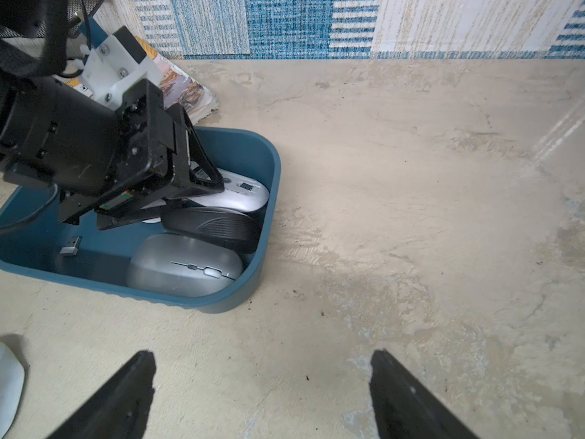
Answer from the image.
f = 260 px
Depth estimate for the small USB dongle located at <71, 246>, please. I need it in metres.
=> about 0.254 m
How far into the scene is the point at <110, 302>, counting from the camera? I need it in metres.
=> about 0.234 m
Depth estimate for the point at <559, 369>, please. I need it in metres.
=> about 0.218 m
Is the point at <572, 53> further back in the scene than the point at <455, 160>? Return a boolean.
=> true
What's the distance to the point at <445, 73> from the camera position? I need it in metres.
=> about 0.415 m
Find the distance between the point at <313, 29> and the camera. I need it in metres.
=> about 0.446 m
